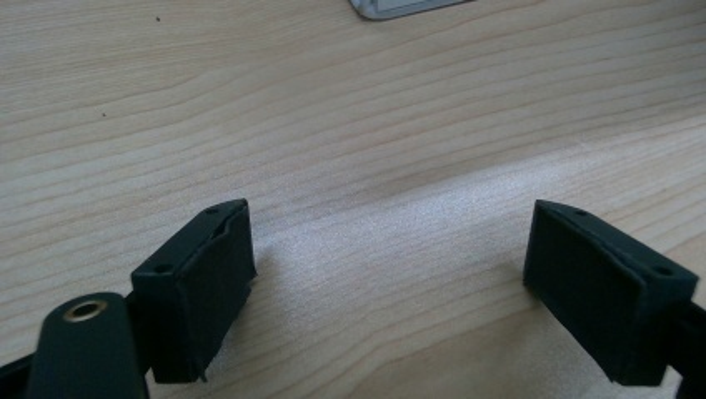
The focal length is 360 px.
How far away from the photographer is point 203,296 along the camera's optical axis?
0.222 ft

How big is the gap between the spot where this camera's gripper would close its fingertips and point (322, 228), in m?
0.019

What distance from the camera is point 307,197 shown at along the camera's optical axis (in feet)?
0.380

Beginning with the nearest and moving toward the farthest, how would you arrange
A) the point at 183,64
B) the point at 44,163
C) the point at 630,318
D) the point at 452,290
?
the point at 630,318 → the point at 452,290 → the point at 44,163 → the point at 183,64

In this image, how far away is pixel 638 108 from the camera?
0.133m

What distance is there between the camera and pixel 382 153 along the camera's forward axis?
124 mm

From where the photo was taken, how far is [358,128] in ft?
0.424

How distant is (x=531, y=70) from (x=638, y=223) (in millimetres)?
69

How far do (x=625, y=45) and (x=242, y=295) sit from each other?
178 millimetres

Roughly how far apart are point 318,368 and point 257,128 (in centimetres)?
8.2

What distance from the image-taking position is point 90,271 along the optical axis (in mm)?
104

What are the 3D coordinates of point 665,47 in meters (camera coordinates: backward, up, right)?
(-0.149, 0.064, 0.130)

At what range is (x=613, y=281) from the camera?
66mm

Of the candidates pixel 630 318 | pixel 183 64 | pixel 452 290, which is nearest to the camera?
pixel 630 318

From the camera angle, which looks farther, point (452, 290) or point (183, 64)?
point (183, 64)

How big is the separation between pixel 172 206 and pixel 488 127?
11.1cm

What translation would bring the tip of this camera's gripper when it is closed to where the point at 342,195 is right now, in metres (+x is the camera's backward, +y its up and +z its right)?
(-0.002, 0.009, -0.013)

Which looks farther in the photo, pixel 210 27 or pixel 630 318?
pixel 210 27

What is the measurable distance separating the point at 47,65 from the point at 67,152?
49 mm

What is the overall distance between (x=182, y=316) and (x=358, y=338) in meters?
0.048

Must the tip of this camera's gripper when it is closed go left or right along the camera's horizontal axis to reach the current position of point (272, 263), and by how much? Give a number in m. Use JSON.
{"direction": "left", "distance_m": 0.033}

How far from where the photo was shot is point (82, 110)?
0.133 metres

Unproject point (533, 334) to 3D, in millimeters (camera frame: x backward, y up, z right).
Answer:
(-95, -36, 48)

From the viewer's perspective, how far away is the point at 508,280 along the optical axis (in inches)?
4.04

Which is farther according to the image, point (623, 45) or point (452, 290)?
point (623, 45)

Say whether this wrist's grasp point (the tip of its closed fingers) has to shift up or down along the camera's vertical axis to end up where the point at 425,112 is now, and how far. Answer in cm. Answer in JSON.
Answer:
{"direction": "up", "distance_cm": 4.0}

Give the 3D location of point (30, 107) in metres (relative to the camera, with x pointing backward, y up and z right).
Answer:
(-0.134, 0.035, -0.120)
